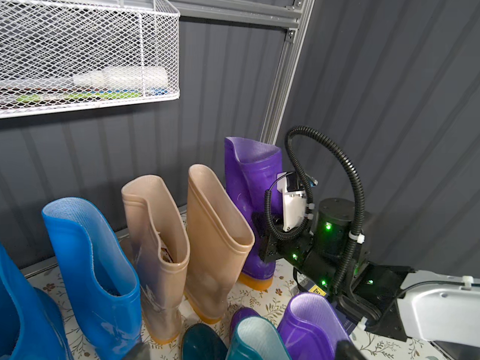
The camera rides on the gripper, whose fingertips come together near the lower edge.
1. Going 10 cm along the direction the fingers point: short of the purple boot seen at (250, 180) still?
Yep.
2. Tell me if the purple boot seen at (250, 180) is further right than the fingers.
Yep.
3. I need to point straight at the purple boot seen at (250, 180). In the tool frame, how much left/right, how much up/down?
Right 1.7 cm, down 5.6 cm.
